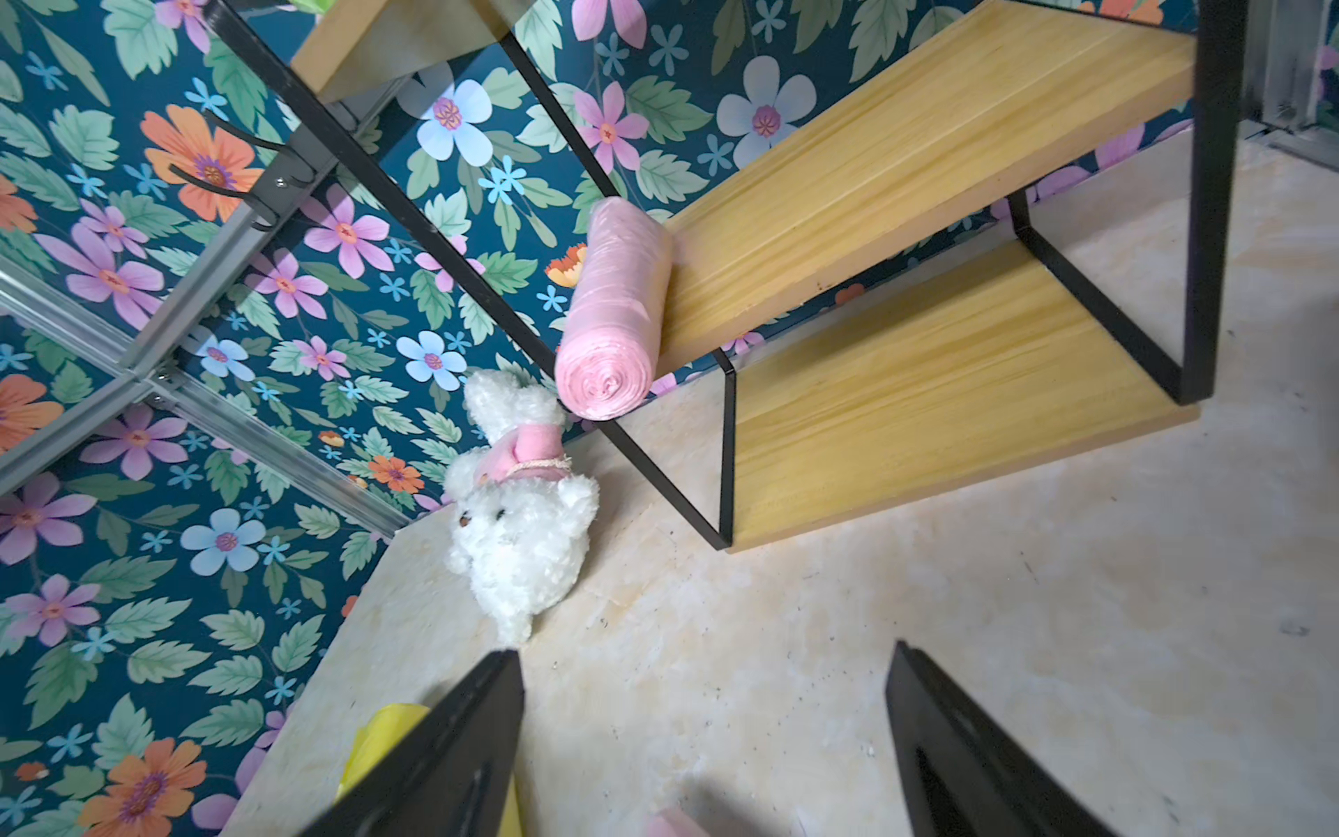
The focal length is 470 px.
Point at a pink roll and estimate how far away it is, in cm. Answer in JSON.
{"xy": [611, 338], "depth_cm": 21.2}
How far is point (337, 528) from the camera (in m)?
0.790
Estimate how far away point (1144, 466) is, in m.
0.245
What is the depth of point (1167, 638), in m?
0.202
